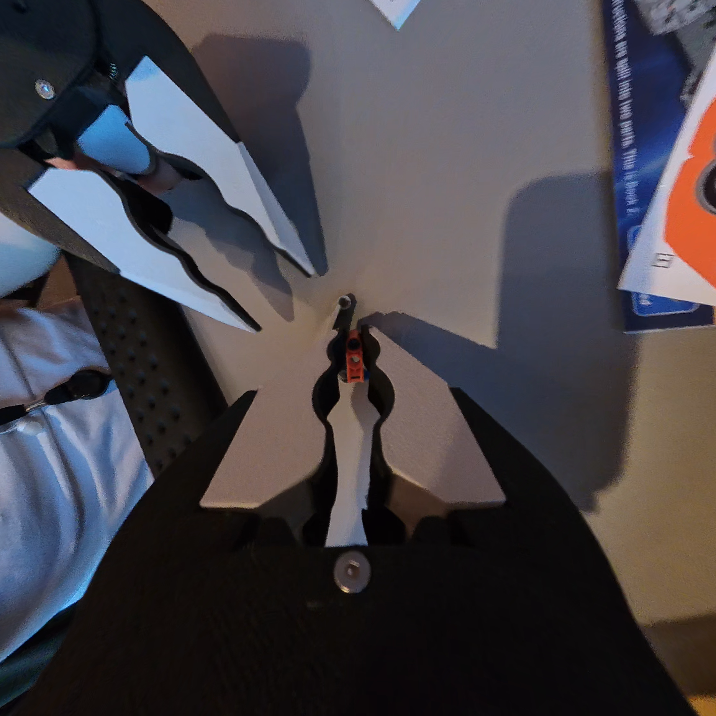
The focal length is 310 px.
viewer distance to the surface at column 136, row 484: 34.4 cm
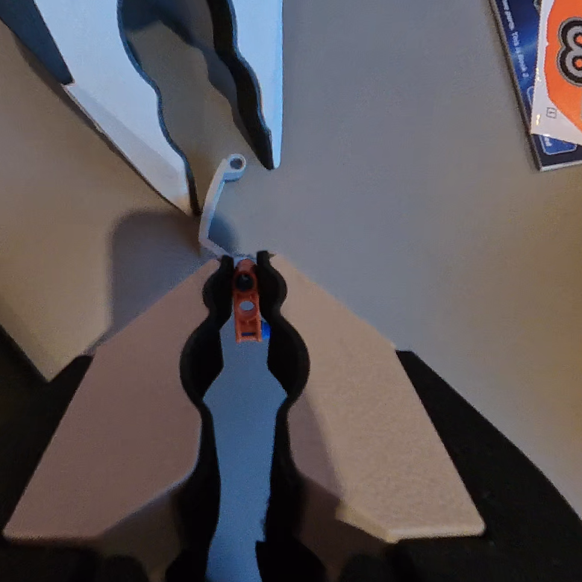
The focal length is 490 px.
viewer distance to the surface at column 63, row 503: 6.5 cm
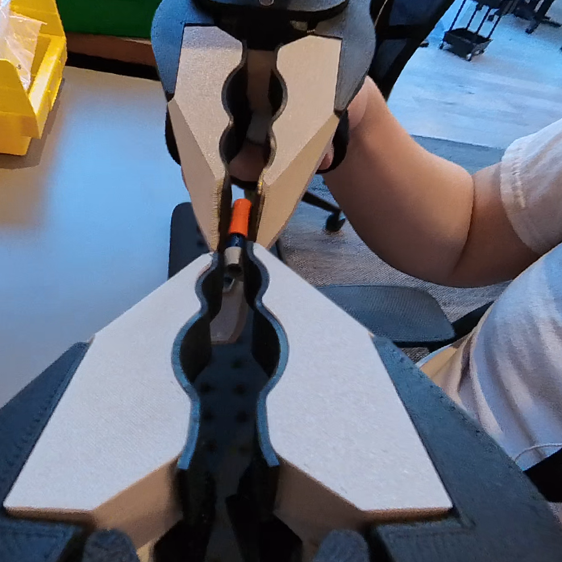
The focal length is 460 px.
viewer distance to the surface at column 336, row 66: 18.4 cm
